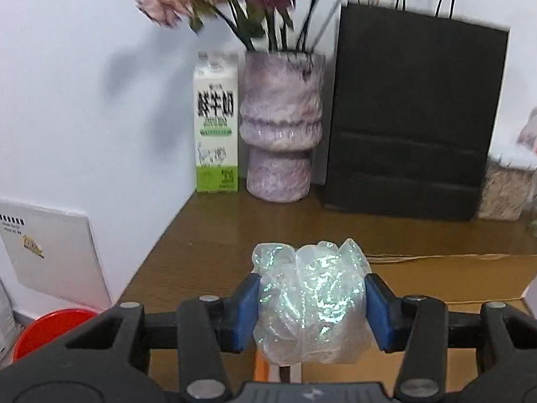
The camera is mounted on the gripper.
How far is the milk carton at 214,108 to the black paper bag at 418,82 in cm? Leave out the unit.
32.1
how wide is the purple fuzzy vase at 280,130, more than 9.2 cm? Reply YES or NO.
YES.
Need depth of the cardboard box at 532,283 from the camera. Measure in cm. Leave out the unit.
39.4
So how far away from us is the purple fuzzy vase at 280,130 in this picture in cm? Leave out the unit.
54.6
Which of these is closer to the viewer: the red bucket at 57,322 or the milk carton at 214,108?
milk carton
